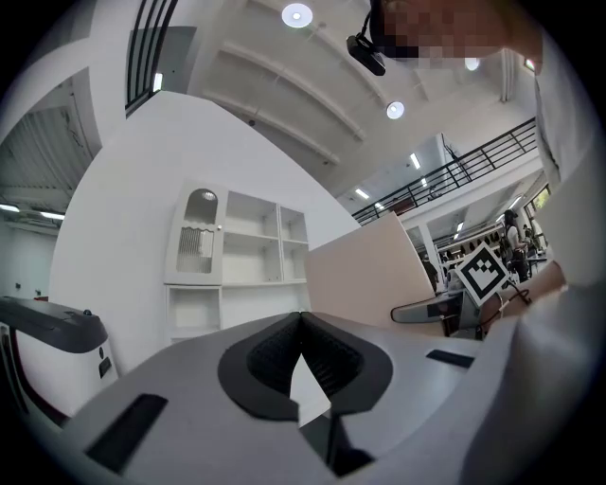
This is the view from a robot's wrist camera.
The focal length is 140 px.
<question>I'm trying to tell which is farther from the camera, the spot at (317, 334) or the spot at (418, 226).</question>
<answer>spot at (418, 226)</answer>
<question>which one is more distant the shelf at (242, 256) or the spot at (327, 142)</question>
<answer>spot at (327, 142)</answer>
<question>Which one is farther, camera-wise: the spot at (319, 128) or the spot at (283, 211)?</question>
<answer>spot at (319, 128)</answer>
